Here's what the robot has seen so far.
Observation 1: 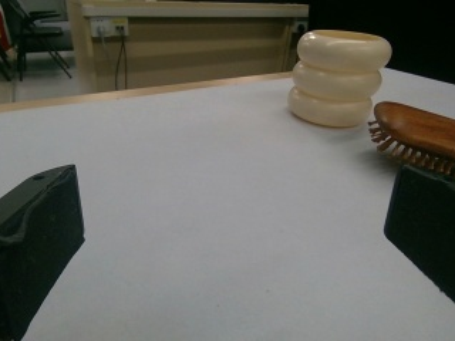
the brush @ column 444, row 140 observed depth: 26.2 centimetres
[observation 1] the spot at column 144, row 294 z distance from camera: 16.2 centimetres
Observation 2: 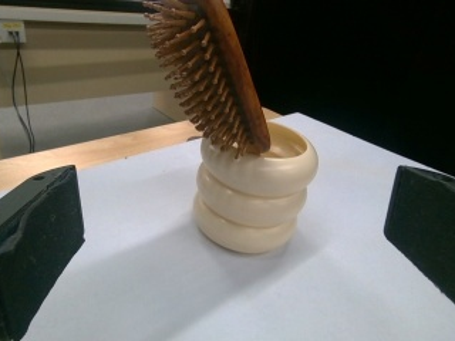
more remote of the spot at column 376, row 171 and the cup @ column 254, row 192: The spot at column 376, row 171
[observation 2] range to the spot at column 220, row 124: 21.4 centimetres
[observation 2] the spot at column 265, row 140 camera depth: 22.4 centimetres
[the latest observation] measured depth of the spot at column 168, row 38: 17.8 centimetres
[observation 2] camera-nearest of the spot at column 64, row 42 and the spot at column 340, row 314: The spot at column 340, row 314
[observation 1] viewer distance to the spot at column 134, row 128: 34.4 centimetres
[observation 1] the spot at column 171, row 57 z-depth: 160.2 centimetres
